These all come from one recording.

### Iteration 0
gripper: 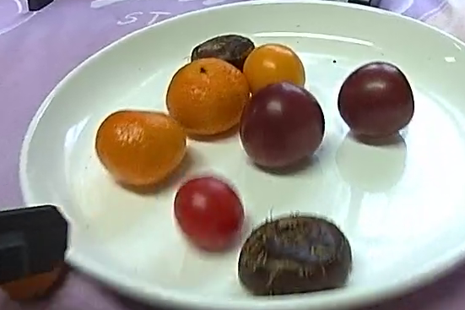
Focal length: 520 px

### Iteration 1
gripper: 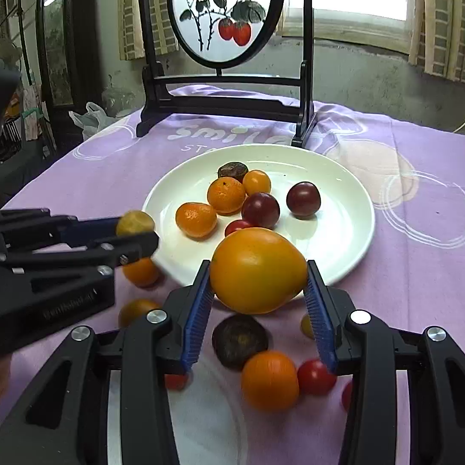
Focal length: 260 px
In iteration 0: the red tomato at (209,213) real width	2.7 cm
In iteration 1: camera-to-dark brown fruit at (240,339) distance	17.7 cm
